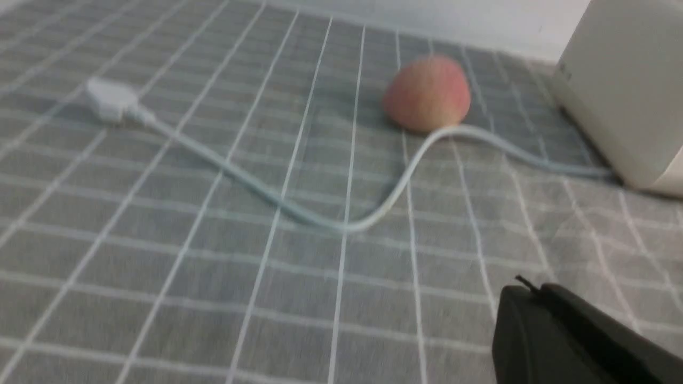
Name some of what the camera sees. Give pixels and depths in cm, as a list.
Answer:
- plug [109, 98]: 34.5 cm

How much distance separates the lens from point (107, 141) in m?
0.329

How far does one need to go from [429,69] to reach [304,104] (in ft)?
0.392

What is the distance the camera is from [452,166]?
1.406 ft

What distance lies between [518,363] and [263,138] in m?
0.318

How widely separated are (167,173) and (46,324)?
0.130 metres

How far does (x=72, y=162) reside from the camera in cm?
30.3

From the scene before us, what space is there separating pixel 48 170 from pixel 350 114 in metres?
0.259

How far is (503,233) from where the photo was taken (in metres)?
0.368

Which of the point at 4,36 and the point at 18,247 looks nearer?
the point at 18,247

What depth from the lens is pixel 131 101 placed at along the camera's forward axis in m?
0.354

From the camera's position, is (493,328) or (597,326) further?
(493,328)

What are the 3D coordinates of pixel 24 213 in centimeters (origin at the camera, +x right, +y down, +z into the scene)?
(-17.1, 0.8, 25.9)

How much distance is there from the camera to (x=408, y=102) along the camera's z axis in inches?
16.34

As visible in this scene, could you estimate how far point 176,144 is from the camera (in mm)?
346

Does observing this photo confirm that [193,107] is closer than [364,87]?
Yes

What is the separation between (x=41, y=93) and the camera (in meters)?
0.354

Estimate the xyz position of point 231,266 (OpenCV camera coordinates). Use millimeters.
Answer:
(-63, 38, 267)
